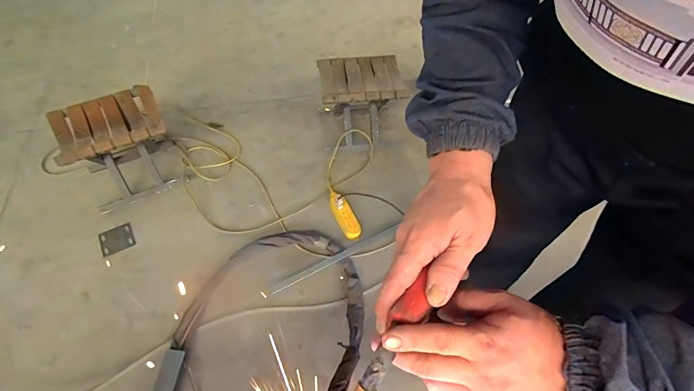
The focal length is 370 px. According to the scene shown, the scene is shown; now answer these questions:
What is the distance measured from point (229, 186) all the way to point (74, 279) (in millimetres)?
570

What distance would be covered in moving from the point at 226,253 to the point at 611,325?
1138 millimetres

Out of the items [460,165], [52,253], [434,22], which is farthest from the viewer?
[52,253]

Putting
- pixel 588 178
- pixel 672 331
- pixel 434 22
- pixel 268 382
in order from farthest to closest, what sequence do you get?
pixel 268 382 → pixel 588 178 → pixel 434 22 → pixel 672 331

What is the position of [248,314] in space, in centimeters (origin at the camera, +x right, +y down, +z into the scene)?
(-30.2, 36.5, 113.7)

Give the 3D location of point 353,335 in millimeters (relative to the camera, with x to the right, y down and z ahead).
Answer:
(17, 389, 1034)

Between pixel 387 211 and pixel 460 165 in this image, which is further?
pixel 387 211

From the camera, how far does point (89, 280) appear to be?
1187mm

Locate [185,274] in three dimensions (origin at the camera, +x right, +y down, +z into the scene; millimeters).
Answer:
(-515, 253, 1184)

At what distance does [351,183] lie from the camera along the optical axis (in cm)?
146.1

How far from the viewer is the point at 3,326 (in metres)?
1.126

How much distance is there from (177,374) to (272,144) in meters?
0.936

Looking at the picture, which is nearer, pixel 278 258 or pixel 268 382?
pixel 268 382

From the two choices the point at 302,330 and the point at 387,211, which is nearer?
the point at 302,330

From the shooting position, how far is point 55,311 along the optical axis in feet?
3.631

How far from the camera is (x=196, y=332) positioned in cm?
108.1

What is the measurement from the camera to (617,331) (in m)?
0.272

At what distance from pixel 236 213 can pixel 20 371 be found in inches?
30.03

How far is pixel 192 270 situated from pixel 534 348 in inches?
44.02

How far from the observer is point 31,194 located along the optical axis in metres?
1.431

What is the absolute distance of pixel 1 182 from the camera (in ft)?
4.869

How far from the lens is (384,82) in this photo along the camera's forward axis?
139.6 cm

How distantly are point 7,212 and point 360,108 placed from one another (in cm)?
144.3
